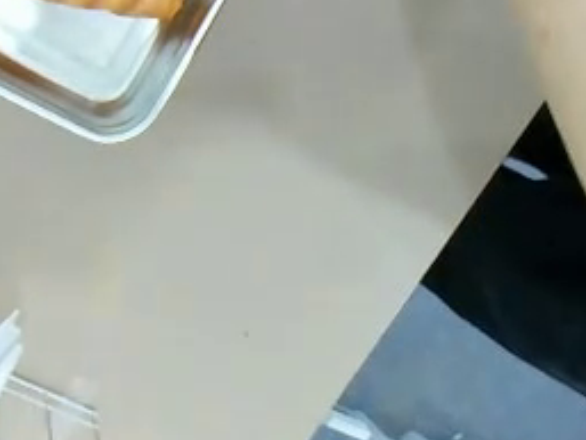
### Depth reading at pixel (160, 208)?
51.9 cm

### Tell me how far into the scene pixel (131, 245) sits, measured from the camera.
52.2 cm

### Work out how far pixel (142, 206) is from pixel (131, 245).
2.6 cm

